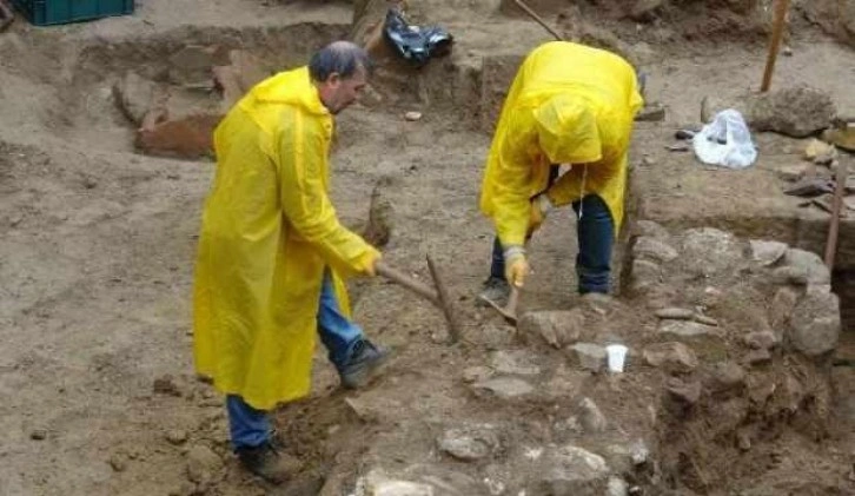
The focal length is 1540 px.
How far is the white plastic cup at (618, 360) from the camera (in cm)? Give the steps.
Edge pixels: (616, 343), (616, 373)
True span ≈ 11.2 cm
Span in the image = 373 - 343 = 30 px
Depth = focal length * true span / span in the image = 1540 * 11.2 / 30 = 574.9 cm
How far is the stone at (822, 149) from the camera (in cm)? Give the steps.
Edge pixels: (803, 151), (837, 151)
True span ≈ 17.6 cm
Span in the image = 837 - 803 = 34 px
Depth = focal length * true span / span in the image = 1540 * 17.6 / 34 = 797.2 cm
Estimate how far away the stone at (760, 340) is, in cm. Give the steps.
Edge pixels: (743, 339), (777, 339)
True span ≈ 13.9 cm
Span in the image = 777 - 743 = 34 px
Depth = focal length * true span / span in the image = 1540 * 13.9 / 34 = 629.6 cm
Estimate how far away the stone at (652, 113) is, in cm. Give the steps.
Edge pixels: (635, 117), (665, 116)
True span ≈ 17.6 cm
Span in the image = sqrt((665 - 635)^2 + (117 - 116)^2) = 30 px
Depth = focal length * true span / span in the image = 1540 * 17.6 / 30 = 903.5 cm
